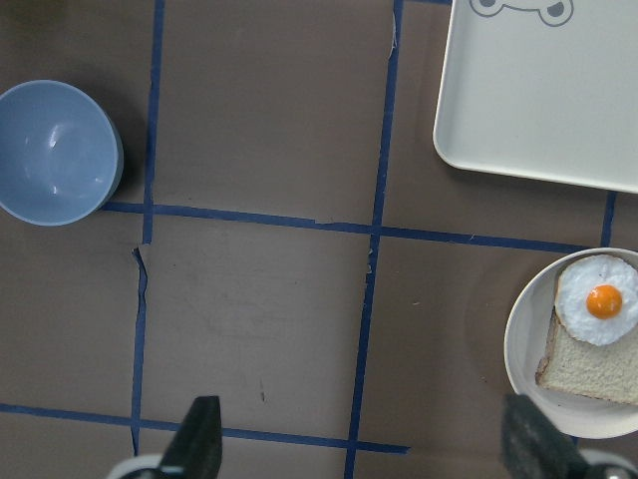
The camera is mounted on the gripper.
Query: left or right for the plate at 579,416
Result: My answer: right.
Query: left or right for the bread
Result: My answer: right.
Query: For the hand to aim right at the plate at 579,416, up or down according to its camera?
Result: Down in the wrist-cam view.
Query: how much further does the gripper need to advance to be level with the plate at 579,416
Report lengths in centimetres.
Result: Still 31.9 centimeters.
